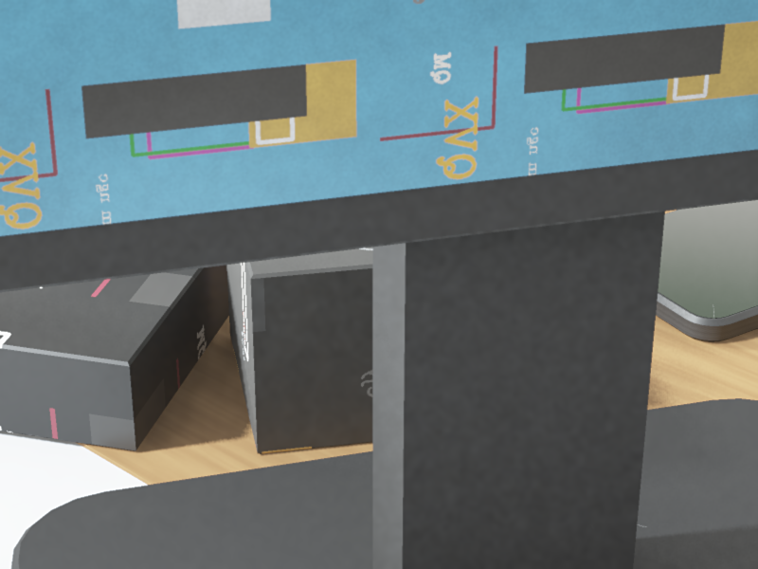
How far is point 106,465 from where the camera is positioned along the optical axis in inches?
18.46

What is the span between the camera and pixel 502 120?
31.9cm

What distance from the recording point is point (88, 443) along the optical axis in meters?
0.474

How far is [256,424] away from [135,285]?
61 millimetres

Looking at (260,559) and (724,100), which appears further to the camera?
(260,559)

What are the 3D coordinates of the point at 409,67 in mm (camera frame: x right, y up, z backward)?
(6, 39, -309)

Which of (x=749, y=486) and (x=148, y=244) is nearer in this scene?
(x=148, y=244)

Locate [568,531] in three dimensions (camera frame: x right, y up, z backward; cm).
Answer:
(4.2, -5.5, -38.3)

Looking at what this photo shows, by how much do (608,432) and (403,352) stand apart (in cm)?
5.4

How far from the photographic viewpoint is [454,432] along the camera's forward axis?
0.362m

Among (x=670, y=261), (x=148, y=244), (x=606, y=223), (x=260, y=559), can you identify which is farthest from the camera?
(x=670, y=261)

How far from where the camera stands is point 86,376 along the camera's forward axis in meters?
0.463

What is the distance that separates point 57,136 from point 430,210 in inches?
2.82

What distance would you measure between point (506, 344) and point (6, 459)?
0.177m

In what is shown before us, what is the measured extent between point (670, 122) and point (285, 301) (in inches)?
5.86

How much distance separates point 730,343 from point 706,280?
0.027 meters

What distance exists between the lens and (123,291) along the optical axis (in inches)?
19.40

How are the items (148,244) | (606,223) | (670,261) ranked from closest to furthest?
(148,244) < (606,223) < (670,261)

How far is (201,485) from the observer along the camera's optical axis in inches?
17.36

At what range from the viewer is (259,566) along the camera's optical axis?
1.349 feet

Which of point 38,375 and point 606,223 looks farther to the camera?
point 38,375

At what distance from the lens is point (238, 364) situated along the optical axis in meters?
0.507

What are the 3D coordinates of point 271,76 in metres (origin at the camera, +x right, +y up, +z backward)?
(-0.019, 0.037, -0.303)
